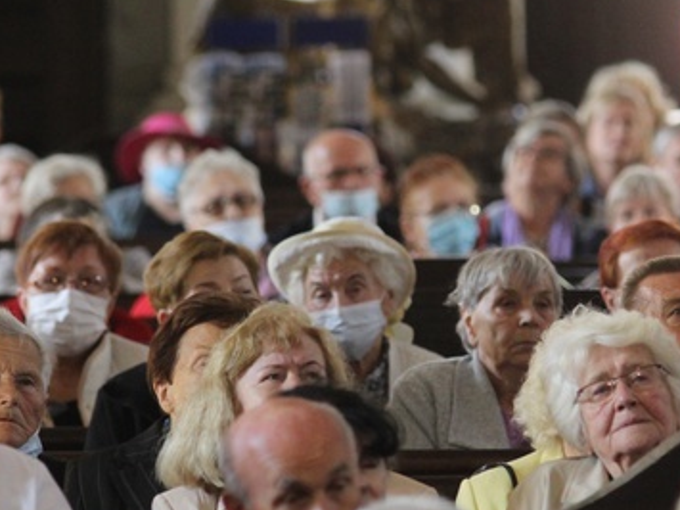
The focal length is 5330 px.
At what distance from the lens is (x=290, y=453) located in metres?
8.77

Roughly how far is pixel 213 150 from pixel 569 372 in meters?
10.6

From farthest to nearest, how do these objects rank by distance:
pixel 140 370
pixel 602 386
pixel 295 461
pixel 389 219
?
pixel 389 219 > pixel 140 370 > pixel 602 386 > pixel 295 461

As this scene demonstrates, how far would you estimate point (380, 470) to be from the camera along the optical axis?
9.36 meters

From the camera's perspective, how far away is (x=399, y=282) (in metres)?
13.9

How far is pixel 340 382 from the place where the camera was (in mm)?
10667

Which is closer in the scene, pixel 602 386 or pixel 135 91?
pixel 602 386

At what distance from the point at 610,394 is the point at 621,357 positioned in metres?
0.08

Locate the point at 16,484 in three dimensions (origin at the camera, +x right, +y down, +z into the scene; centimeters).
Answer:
(-58, 41, 949)

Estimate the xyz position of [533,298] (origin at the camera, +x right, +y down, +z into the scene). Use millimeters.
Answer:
(471, 105, 12980)

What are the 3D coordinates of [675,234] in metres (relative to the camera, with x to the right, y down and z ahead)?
(0.88, -0.05, 13.98)

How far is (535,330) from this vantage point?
12.9m

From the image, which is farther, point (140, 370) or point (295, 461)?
point (140, 370)

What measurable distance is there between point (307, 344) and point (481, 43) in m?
18.5

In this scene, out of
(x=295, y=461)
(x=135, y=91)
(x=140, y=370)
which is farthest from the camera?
(x=135, y=91)

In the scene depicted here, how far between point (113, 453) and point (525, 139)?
7.15 meters

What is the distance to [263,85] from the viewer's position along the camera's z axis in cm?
2590

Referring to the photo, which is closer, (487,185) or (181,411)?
(181,411)

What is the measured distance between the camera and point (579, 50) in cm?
3254

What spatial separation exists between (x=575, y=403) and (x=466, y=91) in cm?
1842

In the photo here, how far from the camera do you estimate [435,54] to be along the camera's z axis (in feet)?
98.5

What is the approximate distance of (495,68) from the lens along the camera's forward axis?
29.2m

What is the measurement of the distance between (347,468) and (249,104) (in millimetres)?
17086
